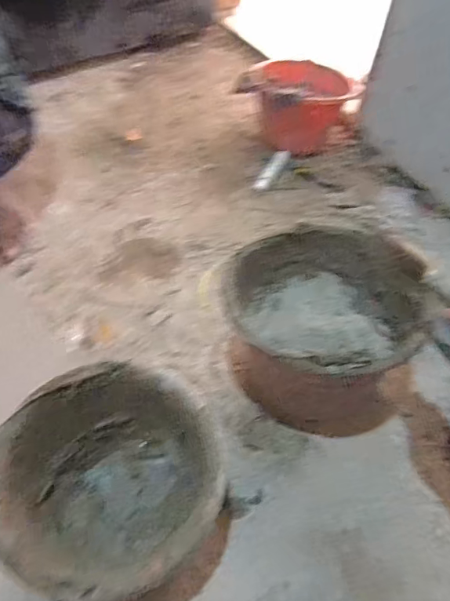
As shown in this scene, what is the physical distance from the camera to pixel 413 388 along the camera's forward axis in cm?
73.4

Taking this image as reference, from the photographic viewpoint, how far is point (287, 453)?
0.68m

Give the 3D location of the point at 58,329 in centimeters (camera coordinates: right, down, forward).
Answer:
(-29.0, 5.1, 79.5)

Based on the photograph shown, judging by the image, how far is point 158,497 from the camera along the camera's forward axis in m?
0.62

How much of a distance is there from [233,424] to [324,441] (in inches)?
5.56

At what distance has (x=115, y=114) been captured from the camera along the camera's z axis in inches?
49.04

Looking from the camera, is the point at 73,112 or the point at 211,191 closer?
the point at 211,191

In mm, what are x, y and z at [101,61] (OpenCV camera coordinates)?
(-380, -734, 1403)

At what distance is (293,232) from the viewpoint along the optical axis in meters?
0.72

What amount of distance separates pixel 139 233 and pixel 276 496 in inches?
22.91

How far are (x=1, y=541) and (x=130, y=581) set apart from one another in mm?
136

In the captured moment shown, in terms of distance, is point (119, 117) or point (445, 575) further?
point (119, 117)

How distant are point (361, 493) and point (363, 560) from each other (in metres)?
0.08

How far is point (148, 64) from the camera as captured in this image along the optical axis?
1417 millimetres

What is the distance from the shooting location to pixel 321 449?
0.68m

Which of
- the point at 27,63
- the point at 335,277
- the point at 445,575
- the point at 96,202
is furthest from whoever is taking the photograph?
the point at 27,63

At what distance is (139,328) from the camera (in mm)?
808

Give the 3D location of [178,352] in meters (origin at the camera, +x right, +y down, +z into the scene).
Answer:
(-0.079, 0.089, 0.776)

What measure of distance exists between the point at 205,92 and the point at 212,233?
1.739 ft

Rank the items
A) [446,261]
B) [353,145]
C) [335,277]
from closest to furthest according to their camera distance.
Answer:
[335,277], [446,261], [353,145]

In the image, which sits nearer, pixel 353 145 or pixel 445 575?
pixel 445 575

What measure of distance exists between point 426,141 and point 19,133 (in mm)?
846

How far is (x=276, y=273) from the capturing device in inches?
29.69
